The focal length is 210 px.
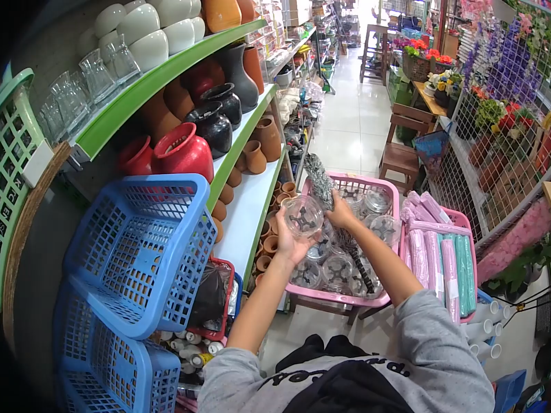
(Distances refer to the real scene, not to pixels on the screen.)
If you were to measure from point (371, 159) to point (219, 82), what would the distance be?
66.48 inches

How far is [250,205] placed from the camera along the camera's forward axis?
3.354 feet

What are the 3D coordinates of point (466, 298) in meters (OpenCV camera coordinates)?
(0.598, 0.304, 0.413)

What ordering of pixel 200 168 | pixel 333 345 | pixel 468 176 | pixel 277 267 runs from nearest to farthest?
1. pixel 277 267
2. pixel 200 168
3. pixel 468 176
4. pixel 333 345

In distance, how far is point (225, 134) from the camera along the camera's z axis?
0.591 m

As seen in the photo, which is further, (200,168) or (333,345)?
(333,345)

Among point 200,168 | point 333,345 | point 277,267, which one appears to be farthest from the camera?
point 333,345

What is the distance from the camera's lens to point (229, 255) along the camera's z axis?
875 millimetres

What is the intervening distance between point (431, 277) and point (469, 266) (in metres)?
0.196

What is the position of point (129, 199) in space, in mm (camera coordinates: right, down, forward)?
(-417, -19, 495)

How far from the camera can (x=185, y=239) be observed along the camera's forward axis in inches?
12.08

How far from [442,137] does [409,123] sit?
1.021ft

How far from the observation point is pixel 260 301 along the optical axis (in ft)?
1.228

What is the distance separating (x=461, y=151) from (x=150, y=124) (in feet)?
4.946

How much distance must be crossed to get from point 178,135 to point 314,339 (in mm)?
1266

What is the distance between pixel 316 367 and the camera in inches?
10.29

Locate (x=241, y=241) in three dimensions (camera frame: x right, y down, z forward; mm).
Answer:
(-149, 153, 911)

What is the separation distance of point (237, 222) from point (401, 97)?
7.884 ft

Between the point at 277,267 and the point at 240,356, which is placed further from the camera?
the point at 277,267

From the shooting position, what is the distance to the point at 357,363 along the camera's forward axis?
22.2 centimetres

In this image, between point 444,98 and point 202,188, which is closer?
point 202,188

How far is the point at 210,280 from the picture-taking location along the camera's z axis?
563 mm

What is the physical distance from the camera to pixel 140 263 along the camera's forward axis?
433mm
